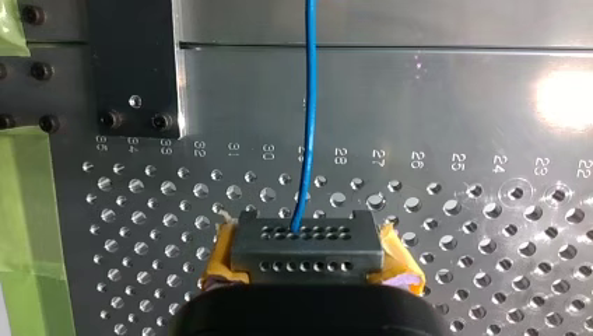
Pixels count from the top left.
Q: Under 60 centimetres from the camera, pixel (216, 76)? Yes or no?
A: yes
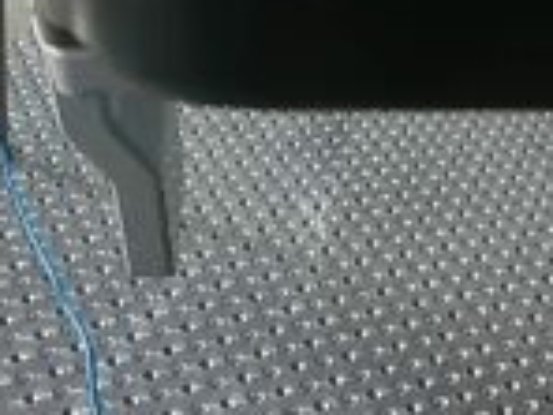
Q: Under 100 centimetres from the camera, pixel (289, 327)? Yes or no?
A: yes
